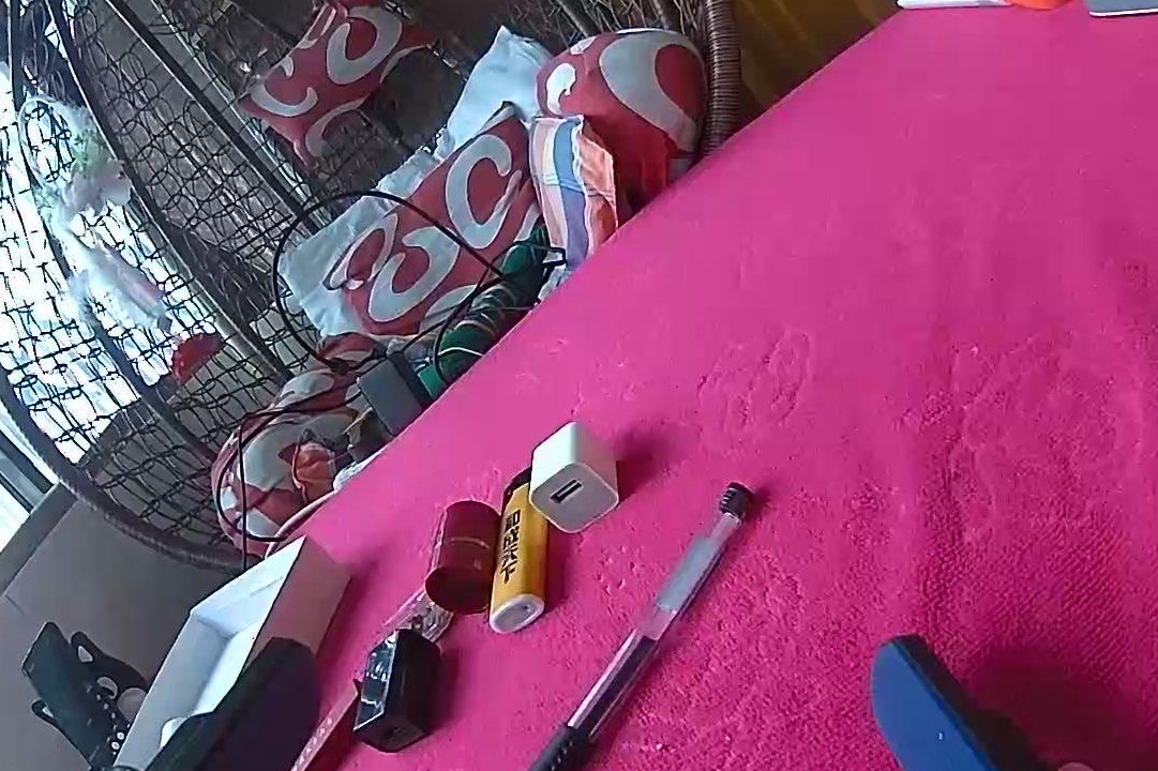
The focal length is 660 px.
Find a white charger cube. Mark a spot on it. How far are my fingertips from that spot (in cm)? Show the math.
Where the fingertips would meet: at (599, 627), depth ≈ 12.9 cm
White charger cube: at (574, 474), depth ≈ 23.4 cm
Forward = object depth - fingertip depth = 23.4 - 12.9 = 10.5 cm
Right of the fingertips ≈ -0.8 cm
Down from the fingertips ≈ -2.6 cm
Straight-line distance = √(forward² + right² + down²) = √(10.5² + (-0.8)² + (-2.6)²) = 10.8 cm
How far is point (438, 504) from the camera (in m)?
0.374
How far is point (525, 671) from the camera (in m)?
0.212
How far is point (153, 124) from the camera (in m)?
0.821
